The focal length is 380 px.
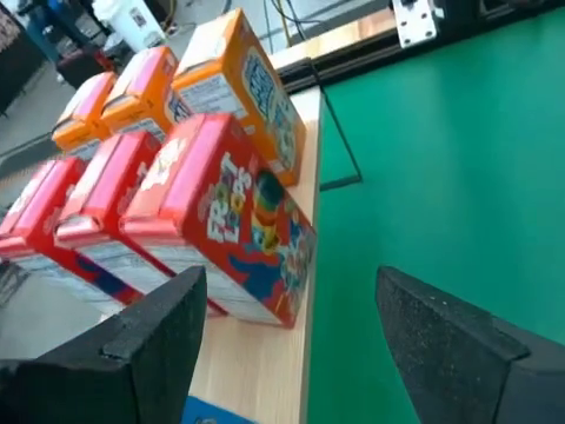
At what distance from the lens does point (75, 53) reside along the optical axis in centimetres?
343.2

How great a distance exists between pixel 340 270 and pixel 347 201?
9.5 cm

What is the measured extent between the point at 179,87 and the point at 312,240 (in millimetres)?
139

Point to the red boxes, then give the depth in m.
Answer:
(219, 224), 0.184 m

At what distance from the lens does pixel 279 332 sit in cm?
24.5

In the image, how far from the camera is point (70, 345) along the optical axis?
6.0 cm

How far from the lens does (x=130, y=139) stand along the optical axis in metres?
0.223

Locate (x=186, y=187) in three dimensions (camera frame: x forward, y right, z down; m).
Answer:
(0.172, -0.044, -0.011)

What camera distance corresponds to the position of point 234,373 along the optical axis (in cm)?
24.1

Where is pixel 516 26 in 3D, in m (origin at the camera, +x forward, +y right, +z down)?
(0.541, 0.319, -0.254)

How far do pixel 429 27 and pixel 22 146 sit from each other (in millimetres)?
4259

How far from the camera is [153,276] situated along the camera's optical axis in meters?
0.228

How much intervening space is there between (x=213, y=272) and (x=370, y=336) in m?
0.231

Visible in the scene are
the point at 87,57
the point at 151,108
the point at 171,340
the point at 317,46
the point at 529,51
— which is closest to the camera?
the point at 171,340

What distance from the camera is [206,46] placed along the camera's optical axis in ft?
0.832

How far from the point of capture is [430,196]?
0.439 metres

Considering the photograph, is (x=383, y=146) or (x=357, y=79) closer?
(x=383, y=146)

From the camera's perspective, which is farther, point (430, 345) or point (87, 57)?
point (87, 57)
